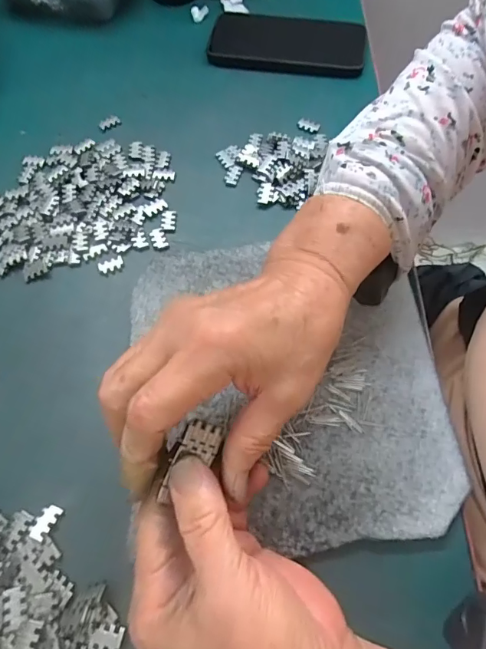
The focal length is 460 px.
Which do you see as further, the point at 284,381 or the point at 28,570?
the point at 28,570

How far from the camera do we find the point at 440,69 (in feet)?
0.81

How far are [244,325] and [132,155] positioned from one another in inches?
11.12

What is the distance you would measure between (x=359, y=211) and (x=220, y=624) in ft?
0.65

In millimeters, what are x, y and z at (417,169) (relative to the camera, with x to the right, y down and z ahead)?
(100, -89, 249)

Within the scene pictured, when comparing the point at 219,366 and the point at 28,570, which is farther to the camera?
the point at 28,570

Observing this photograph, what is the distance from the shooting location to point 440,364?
1.166 ft

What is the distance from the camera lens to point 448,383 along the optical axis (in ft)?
1.13

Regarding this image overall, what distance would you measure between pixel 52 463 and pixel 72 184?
0.23m

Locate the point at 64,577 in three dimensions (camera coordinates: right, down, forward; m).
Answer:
(-0.102, 0.144, 0.289)

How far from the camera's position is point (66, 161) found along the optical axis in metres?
0.41

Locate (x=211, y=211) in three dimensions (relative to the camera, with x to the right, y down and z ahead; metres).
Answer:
(-0.027, -0.099, 0.394)

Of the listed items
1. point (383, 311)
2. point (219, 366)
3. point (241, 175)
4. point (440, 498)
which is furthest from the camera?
point (241, 175)

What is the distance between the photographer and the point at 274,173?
38.9cm

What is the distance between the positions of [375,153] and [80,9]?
1.432ft

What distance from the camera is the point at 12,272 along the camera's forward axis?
0.37 meters

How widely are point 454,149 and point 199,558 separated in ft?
0.82

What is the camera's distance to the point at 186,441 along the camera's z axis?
0.738 ft

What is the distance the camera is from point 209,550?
0.20m

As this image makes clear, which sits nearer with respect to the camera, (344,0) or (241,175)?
(241,175)

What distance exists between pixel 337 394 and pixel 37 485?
200 millimetres

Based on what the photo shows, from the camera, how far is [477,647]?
0.21 m

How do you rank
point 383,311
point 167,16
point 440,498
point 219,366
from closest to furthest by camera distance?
point 219,366 → point 440,498 → point 383,311 → point 167,16
